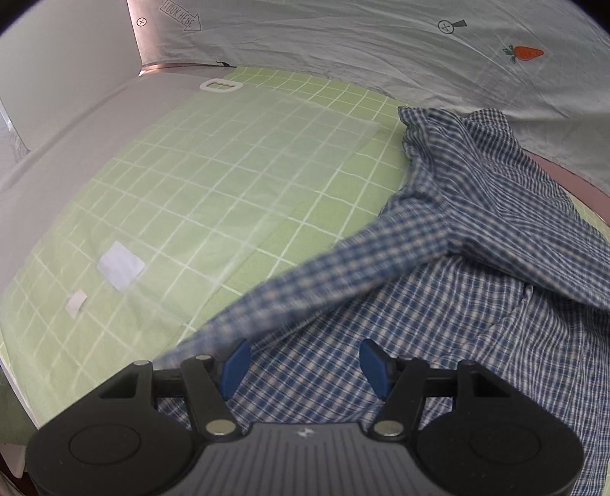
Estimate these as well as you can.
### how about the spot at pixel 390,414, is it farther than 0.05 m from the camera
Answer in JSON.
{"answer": true}

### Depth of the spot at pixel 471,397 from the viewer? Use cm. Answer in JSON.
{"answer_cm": 6.6}

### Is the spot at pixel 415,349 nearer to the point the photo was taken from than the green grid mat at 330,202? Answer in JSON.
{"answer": true}

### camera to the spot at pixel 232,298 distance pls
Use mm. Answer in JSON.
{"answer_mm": 235}

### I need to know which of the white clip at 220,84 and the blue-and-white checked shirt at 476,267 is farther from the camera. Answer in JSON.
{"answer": "white clip"}

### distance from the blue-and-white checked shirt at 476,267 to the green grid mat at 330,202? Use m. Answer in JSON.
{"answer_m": 0.164}

